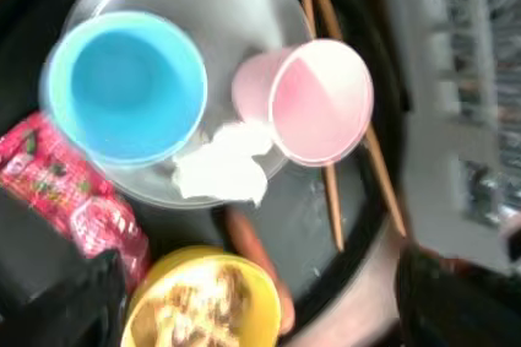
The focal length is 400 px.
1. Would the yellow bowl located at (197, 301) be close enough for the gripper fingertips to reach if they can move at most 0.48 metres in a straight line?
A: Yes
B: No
A
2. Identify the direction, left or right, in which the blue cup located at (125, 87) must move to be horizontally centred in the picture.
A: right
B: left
A
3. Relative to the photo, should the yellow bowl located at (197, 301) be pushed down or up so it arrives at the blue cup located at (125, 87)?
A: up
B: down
A
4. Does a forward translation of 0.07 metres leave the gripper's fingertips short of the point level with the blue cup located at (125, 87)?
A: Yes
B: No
A
